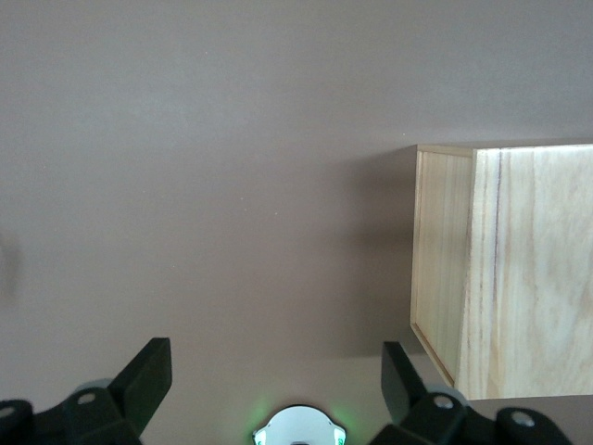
How far from the surface at (575, 353) is the surface at (58, 389)?
(A) 90.5 cm
(B) 408.2 cm
(C) 192.2 cm
-> A
Estimate how far from the lens the surface at (455, 300) is.
(A) 28.2 cm
(B) 48.9 cm
-> B
What depth does the camera see the surface at (40, 79) at?
(A) 112.1 cm
(B) 58.0 cm
(C) 15.5 cm
(D) 30.0 cm
-> B
Would the surface at (7, 314) be more than 100 cm from the camera in this shot?
(A) Yes
(B) No
-> B
